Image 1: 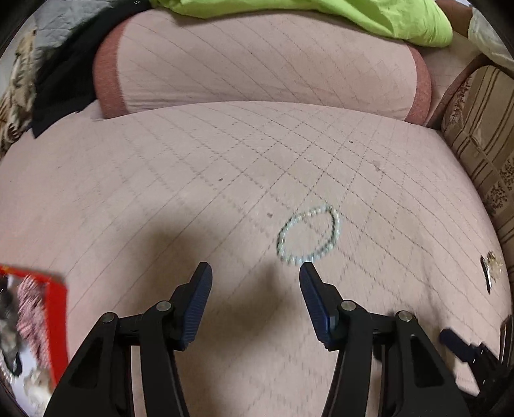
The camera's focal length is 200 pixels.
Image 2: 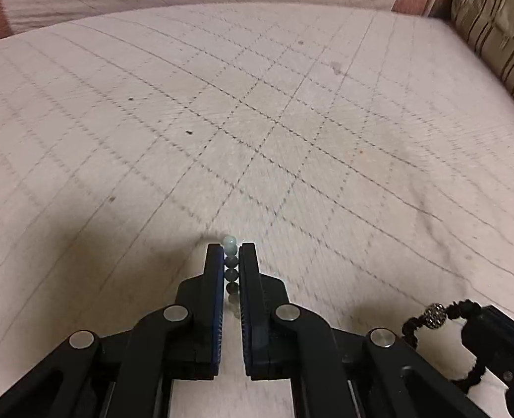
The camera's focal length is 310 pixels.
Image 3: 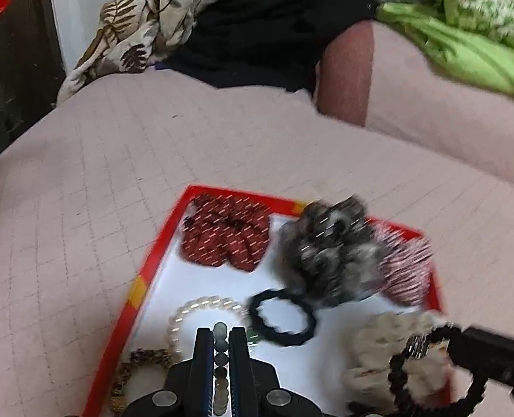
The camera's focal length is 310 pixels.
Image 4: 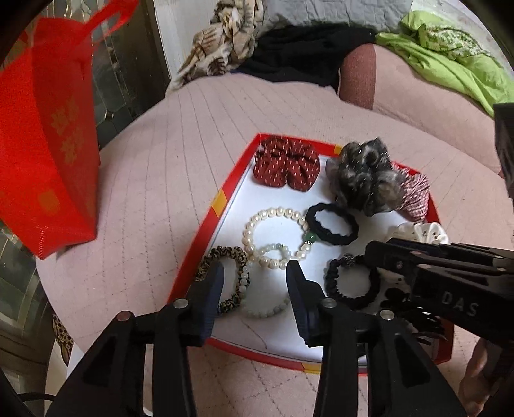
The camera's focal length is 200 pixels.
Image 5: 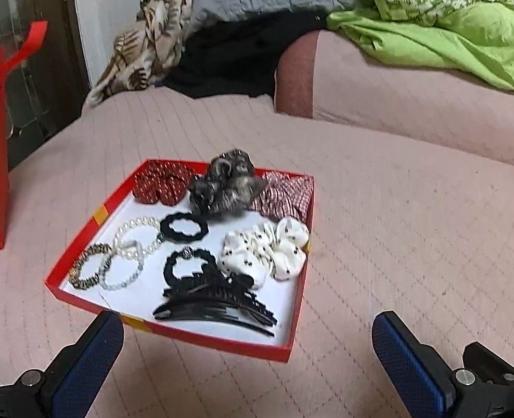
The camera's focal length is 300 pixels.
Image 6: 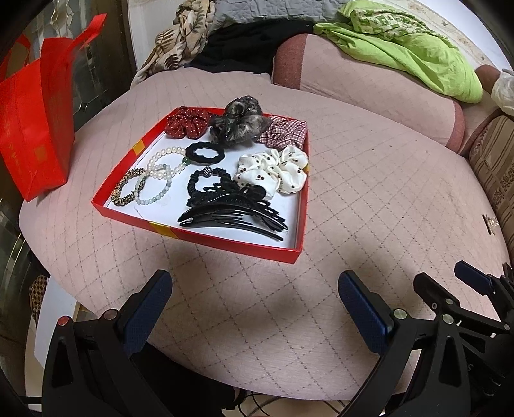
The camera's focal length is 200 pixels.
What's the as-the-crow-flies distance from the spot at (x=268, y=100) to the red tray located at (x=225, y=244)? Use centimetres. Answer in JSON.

{"value_cm": 41.2}

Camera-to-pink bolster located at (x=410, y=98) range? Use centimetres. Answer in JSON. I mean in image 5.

{"value_cm": 59.6}

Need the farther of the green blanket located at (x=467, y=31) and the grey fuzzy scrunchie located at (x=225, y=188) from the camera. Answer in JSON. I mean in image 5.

{"value": "green blanket"}

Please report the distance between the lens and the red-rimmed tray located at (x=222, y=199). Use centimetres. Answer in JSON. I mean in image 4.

{"value_cm": 20.3}

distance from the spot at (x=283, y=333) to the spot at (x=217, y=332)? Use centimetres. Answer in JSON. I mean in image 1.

{"value_cm": 5.0}

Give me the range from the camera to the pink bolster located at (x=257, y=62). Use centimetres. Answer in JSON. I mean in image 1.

{"value_cm": 27.5}

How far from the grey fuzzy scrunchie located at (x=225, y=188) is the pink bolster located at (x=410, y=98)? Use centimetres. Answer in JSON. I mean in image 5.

{"value_cm": 52.5}

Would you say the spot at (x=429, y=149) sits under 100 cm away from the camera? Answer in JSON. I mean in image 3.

{"value": true}

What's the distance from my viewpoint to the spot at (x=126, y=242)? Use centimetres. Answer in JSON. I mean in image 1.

{"value_cm": 15.9}

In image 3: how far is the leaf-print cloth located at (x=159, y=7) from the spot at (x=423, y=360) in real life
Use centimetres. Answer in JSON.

{"value_cm": 76.8}

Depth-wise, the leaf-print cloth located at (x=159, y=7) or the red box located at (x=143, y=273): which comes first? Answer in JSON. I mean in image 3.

{"value": "red box"}

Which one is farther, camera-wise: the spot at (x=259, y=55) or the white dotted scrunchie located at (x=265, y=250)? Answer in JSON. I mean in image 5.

{"value": "spot at (x=259, y=55)"}

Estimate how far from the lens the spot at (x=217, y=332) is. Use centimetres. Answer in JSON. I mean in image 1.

{"value_cm": 12.9}

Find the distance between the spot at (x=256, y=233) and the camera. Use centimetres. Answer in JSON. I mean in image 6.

{"value_cm": 21.0}

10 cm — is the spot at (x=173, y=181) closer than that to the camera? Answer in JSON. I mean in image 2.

{"value": false}

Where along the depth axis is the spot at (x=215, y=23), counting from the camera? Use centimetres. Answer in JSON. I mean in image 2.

{"value_cm": 29.9}

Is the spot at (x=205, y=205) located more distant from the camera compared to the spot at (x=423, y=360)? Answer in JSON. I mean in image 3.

{"value": true}

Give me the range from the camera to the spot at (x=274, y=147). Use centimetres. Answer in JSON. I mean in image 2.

{"value_cm": 22.7}

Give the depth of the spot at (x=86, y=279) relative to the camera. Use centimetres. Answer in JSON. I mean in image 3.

{"value_cm": 25.4}

